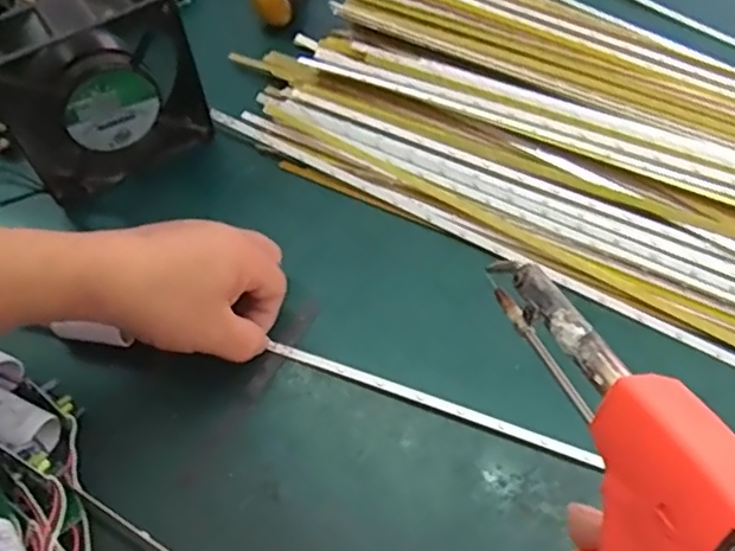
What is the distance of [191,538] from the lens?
1.202ft

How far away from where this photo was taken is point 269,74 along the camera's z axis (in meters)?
0.536

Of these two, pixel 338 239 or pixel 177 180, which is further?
pixel 177 180

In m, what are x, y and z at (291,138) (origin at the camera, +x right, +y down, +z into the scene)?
(-0.055, -0.098, 0.516)

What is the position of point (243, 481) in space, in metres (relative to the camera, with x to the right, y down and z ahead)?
(-0.069, 0.115, 0.386)

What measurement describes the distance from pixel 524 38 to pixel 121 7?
0.270 m

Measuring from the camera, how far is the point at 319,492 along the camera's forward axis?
15.05 inches

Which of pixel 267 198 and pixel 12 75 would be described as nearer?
pixel 12 75

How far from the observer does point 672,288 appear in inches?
17.14

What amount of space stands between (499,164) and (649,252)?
115mm

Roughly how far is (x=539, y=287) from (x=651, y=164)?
0.768 ft

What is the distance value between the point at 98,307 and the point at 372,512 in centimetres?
17.7

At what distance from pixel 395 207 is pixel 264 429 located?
0.569 feet

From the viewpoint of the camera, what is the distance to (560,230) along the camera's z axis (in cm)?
46.0

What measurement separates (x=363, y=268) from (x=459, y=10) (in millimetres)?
211

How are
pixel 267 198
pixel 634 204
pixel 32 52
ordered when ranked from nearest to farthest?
1. pixel 32 52
2. pixel 634 204
3. pixel 267 198

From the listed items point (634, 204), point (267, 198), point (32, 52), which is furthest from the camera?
point (267, 198)

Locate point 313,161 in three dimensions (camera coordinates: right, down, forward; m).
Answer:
(-0.037, -0.079, 0.500)

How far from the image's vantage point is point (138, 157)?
0.499 metres

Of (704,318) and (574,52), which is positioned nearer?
(704,318)

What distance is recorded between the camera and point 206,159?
0.522 metres

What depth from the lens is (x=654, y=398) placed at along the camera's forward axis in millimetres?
201

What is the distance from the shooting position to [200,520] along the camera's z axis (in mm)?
373
